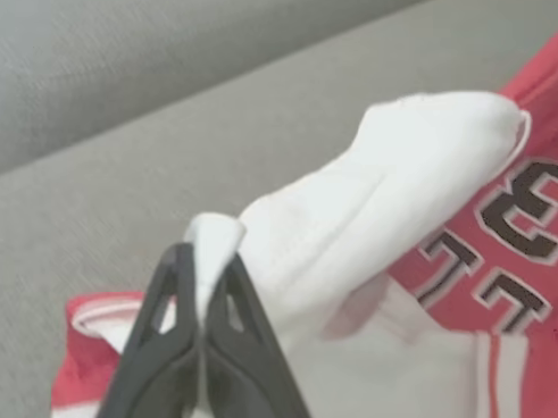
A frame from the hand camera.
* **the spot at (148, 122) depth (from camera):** 35.3 centimetres
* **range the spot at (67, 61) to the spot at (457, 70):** 29.8 centimetres
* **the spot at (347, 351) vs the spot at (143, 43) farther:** the spot at (143, 43)
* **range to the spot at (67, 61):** 43.9 centimetres
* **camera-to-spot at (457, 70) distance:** 40.4 centimetres
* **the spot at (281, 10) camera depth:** 54.9 centimetres
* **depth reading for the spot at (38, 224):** 27.0 centimetres
